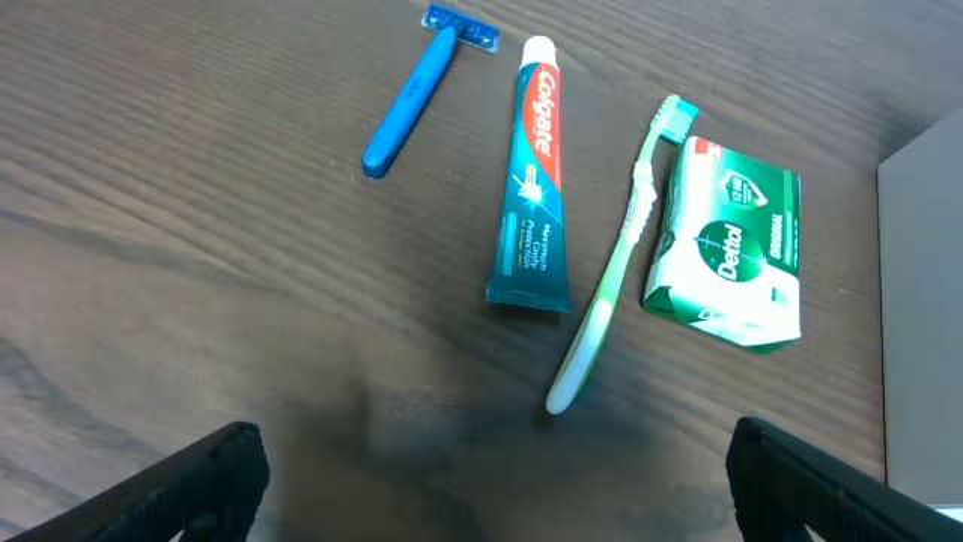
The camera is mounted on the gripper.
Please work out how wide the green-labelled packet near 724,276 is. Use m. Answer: Something like 0.055 m.
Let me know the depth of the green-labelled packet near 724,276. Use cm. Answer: I'd say 18.7 cm.
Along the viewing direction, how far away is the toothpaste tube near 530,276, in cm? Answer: The toothpaste tube near 530,276 sits about 19.5 cm away.
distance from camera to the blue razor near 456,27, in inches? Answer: Maybe 10.1 in.
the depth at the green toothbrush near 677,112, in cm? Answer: Maybe 25.4 cm.
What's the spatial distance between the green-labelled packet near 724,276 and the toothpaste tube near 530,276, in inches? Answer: Somewhere around 2.9 in.
